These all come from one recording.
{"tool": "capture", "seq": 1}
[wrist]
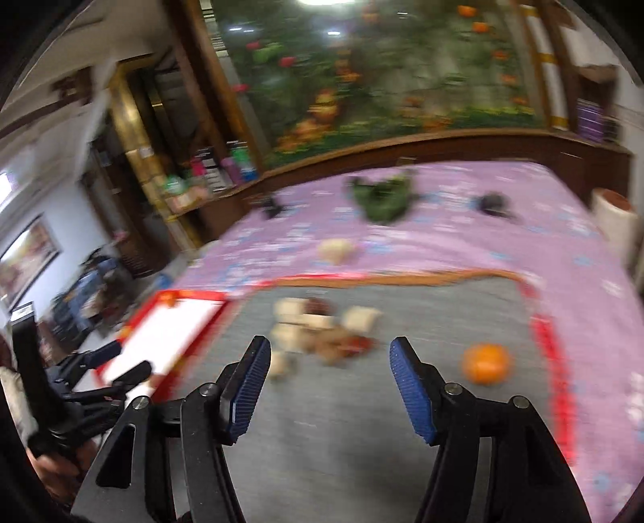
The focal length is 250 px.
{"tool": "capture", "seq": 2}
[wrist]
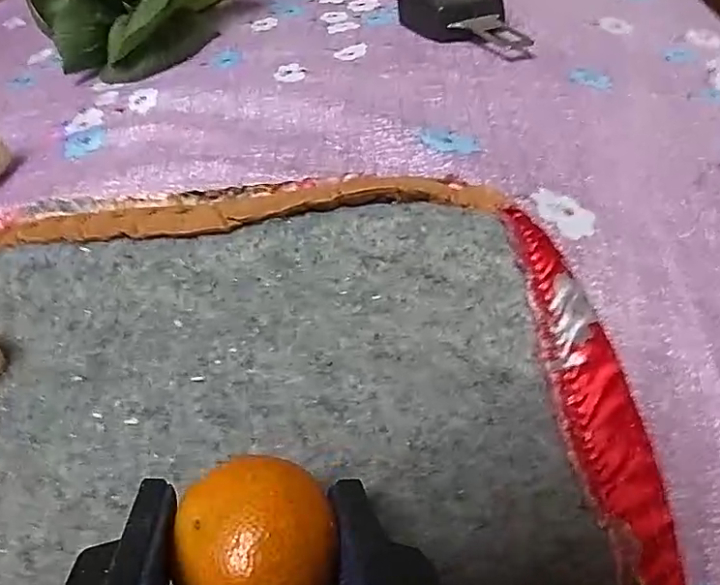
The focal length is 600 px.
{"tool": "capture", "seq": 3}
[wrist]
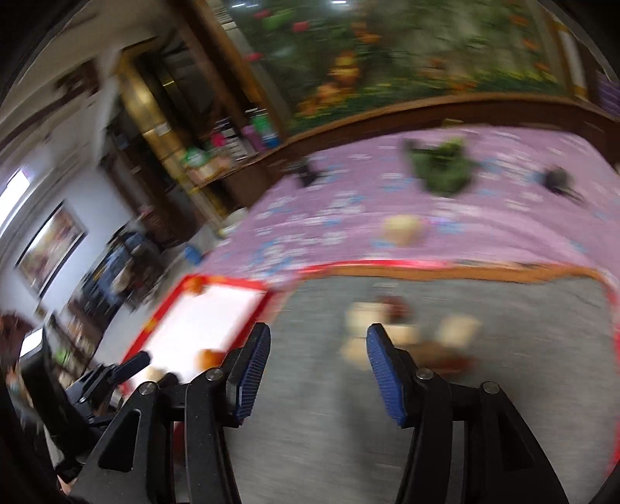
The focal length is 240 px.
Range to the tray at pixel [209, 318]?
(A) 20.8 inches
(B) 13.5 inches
(B)
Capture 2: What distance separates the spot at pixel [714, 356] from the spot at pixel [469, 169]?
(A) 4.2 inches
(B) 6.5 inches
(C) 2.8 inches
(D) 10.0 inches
(A)
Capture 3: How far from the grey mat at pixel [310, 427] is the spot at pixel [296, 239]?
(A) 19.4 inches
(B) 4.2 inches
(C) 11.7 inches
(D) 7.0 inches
(C)
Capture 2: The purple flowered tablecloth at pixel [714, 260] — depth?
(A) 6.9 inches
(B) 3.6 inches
(A)
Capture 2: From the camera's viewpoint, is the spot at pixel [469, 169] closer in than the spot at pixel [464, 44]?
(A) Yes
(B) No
(A)
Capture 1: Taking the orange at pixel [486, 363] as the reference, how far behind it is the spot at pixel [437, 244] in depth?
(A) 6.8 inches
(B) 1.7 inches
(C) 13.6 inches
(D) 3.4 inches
(A)
